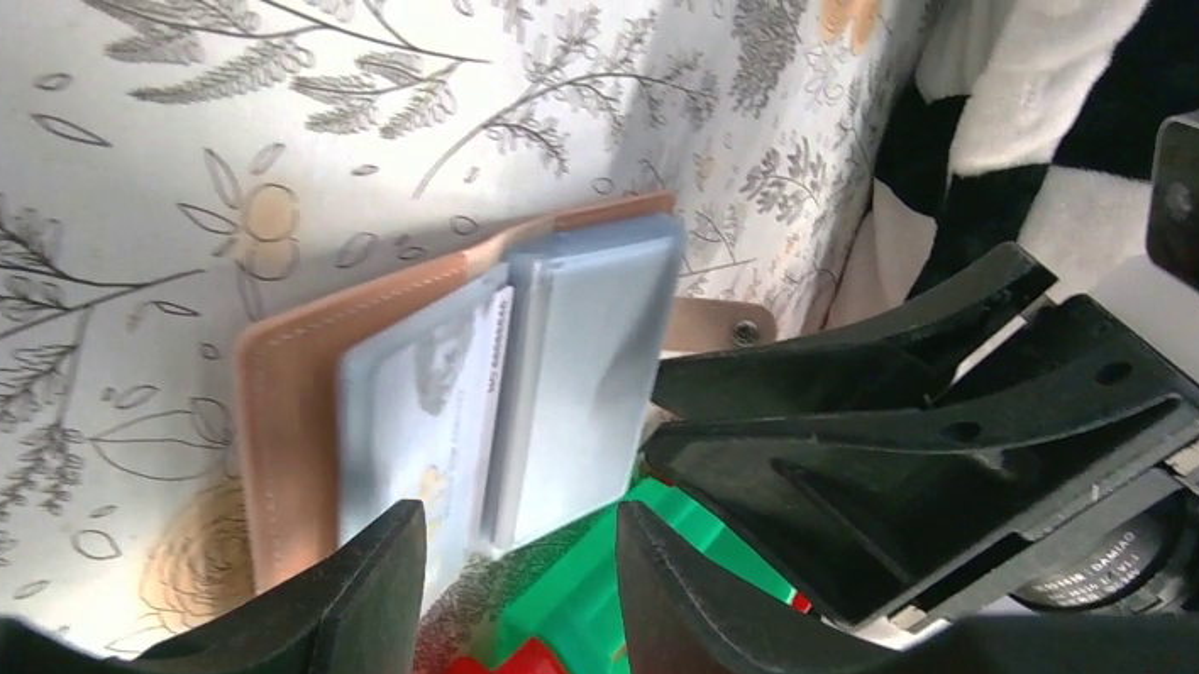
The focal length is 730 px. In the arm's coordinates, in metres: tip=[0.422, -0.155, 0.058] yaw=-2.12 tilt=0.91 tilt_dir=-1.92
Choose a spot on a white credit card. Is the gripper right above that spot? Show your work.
White credit card: at (422, 371)
Going straight down, the gripper lands at: (428, 448)
Error right in the image ≈ 0.000 m
Error up in the image ≈ 0.021 m
Image right, in the arm's axes = (cos(yaw), sin(yaw)) = (cos(-2.12), sin(-2.12)) = (-0.522, -0.853)
Image up, in the arm's axes = (-sin(yaw), cos(yaw)) = (0.853, -0.522)
Move = error right * image right + error up * image up = 0.000 * (-0.522, -0.853) + 0.021 * (0.853, -0.522) = (0.018, -0.011) m
New position = tip + move = (0.422, -0.155) + (0.018, -0.011) = (0.440, -0.166) m
Length of the move = sqrt(0.018^2 + (-0.011)^2) = 0.021 m
Lined up (within 0.02 m)? 0.021 >= 0.02, so no
